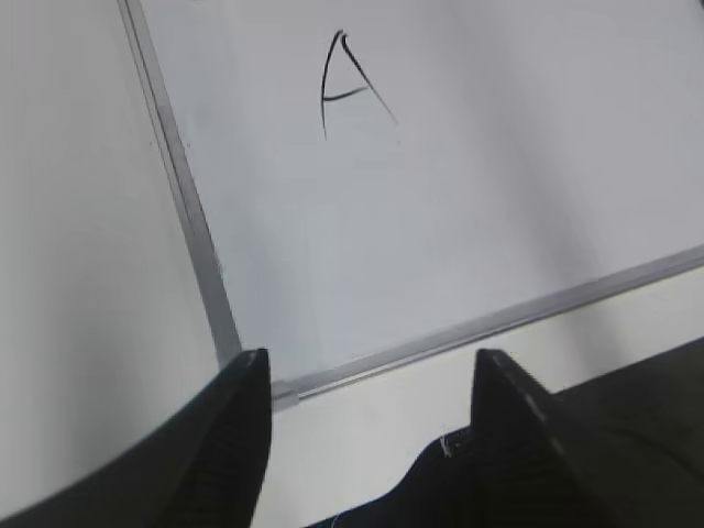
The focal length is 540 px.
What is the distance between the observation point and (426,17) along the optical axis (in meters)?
0.493

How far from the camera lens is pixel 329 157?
17.67 inches

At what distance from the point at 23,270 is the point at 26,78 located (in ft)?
0.522

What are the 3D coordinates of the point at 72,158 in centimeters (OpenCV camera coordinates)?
(-22.0, -6.8, 42.8)

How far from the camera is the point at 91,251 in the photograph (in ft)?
1.350

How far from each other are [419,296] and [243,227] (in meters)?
0.149

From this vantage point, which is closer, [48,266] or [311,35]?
[48,266]

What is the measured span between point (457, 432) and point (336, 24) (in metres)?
0.356

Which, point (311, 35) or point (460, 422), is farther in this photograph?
point (311, 35)

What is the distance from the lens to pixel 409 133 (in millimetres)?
462

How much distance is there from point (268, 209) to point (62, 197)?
157 millimetres

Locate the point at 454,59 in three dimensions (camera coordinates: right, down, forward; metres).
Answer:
(0.092, -0.166, 0.485)

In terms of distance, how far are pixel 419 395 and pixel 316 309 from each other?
0.102 m

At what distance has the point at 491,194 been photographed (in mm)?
456

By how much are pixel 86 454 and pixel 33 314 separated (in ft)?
0.353

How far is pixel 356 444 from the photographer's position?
0.396 meters

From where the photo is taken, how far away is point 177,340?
1.317ft

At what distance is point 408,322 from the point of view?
42.0cm

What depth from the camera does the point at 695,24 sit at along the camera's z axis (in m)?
0.523

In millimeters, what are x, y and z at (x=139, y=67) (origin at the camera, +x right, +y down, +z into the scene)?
(-176, -147, 451)
